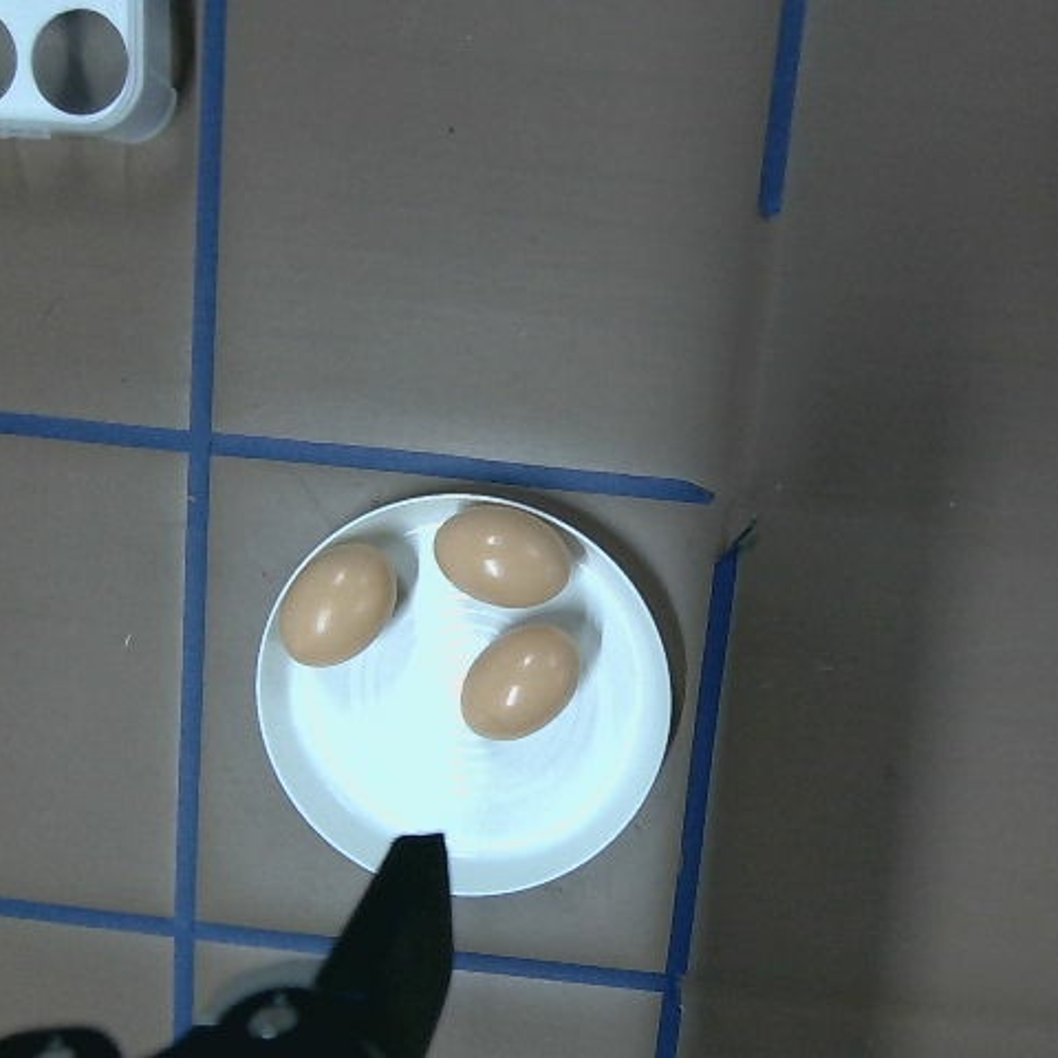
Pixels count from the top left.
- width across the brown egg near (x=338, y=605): 5.5 centimeters.
